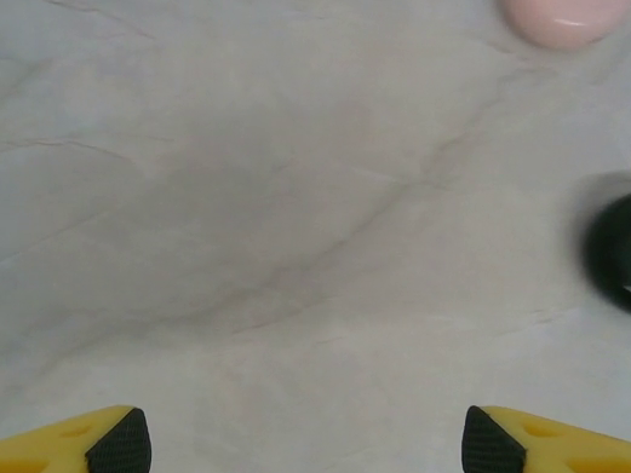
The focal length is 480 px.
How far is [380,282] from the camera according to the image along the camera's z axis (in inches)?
7.31

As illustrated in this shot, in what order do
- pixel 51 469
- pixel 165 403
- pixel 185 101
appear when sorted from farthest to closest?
pixel 185 101 → pixel 165 403 → pixel 51 469

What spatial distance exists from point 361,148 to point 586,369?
0.124 metres

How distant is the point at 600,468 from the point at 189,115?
6.98 inches

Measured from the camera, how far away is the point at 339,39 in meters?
0.204

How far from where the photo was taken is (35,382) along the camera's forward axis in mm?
171

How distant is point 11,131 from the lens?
0.189m

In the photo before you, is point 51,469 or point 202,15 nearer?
point 51,469

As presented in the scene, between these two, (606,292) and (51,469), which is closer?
(51,469)

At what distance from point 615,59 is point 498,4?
0.184 ft

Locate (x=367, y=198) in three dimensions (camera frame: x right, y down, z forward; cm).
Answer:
(2.1, -1.5, 19.2)

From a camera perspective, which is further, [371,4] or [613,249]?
[371,4]

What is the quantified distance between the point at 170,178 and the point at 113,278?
0.045 metres

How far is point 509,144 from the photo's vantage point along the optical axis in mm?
199

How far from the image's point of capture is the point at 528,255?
19.1 cm

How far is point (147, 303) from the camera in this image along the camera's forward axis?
0.179 meters

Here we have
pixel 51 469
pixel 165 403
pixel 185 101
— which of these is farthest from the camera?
pixel 185 101

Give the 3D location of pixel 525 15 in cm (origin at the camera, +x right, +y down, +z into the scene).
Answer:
(8.5, -9.0, 19.7)

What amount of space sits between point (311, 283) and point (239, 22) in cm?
11.5

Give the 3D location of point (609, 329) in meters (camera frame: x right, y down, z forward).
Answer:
(0.116, 0.037, 0.187)

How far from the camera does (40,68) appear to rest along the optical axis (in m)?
0.195

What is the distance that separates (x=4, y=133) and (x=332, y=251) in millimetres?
140

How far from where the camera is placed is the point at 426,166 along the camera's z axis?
0.196 m
